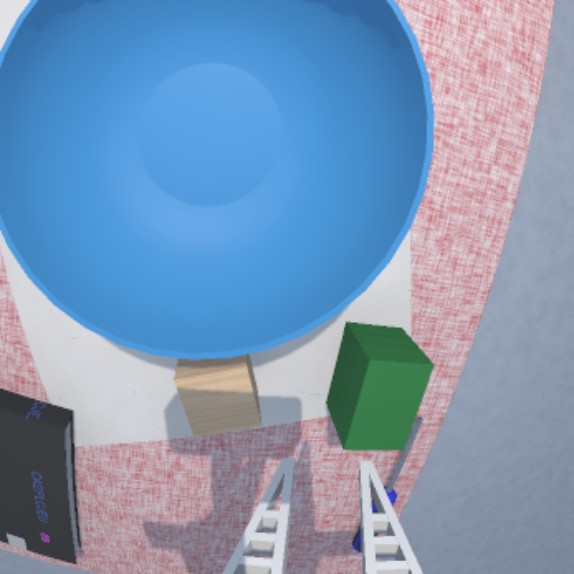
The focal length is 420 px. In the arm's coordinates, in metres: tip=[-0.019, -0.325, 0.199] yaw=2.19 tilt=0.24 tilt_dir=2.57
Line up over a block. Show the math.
Block: at (219, 394)
Spot straight below the gripper: (280, 307)
Error right in the image: about -0.035 m
Error up in the image: about -0.030 m
Image right, in the arm's axes = (cos(yaw), sin(yaw)) = (cos(2.19), sin(2.19)) = (-0.580, 0.814)
Image up, in the arm's axes = (-sin(yaw), cos(yaw)) = (-0.814, -0.580)
Move = error right * image right + error up * image up = -0.035 * (-0.580, 0.814) + (-0.030) * (-0.814, -0.580) = (0.045, -0.011) m
Target = tip + move = (-0.019, -0.325) + (0.045, -0.011) = (0.026, -0.336) m
Length of the move = sqrt(0.045^2 + (-0.011)^2) = 0.046 m
Already lined up (within 0.02 m)? 0.046 >= 0.02, so no
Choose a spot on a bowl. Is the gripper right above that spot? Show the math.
Bowl: at (207, 154)
Spot straight below the gripper: (280, 307)
Error right in the image: about -0.036 m
Error up in the image: about 0.082 m
Image right, in the arm's axes = (cos(yaw), sin(yaw)) = (cos(2.19), sin(2.19)) = (-0.580, 0.814)
Image up, in the arm's axes = (-sin(yaw), cos(yaw)) = (-0.814, -0.580)
Move = error right * image right + error up * image up = -0.036 * (-0.580, 0.814) + 0.082 * (-0.814, -0.580) = (-0.046, -0.077) m
Target = tip + move = (-0.019, -0.325) + (-0.046, -0.077) = (-0.065, -0.402) m
Length of the move = sqrt((-0.046)^2 + (-0.077)^2) = 0.090 m
Lined up (within 0.02 m)? 0.090 >= 0.02, so no
